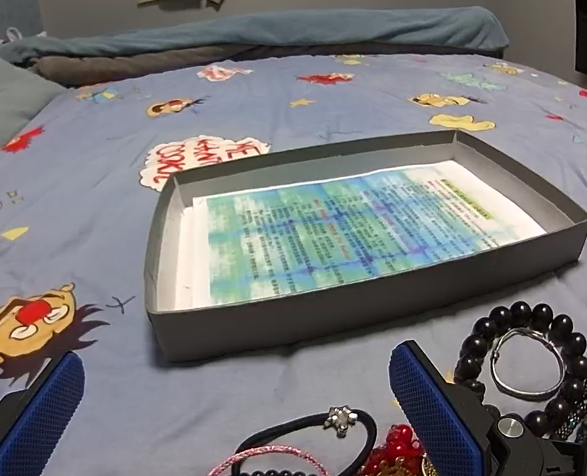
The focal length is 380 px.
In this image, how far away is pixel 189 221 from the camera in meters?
0.313

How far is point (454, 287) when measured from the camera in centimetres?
19.9

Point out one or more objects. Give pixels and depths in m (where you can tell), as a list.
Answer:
- silver ring (526,374)
- printed sheet (362,232): 0.284 m
- grey tray (362,315): 0.193 m
- black hair tie (362,448)

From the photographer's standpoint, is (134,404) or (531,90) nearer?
(134,404)

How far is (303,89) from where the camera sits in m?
0.711

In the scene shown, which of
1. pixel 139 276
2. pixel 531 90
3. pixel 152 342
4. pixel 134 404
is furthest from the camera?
pixel 531 90

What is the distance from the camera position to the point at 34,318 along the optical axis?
8.09 inches

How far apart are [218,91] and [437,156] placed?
53.4 centimetres

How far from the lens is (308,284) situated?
0.778ft

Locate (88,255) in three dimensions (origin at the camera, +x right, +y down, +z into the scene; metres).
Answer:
(-0.165, 0.014, 0.277)

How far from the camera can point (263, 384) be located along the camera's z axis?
173 mm

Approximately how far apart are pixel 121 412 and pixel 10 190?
0.392 metres

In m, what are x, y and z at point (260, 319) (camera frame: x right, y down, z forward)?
(-0.015, 0.039, 0.180)

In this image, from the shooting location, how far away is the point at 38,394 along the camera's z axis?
0.239ft

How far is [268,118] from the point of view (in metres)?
0.553

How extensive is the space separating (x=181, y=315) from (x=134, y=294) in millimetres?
86

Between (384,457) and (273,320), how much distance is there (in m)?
0.084

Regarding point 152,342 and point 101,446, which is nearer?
point 101,446
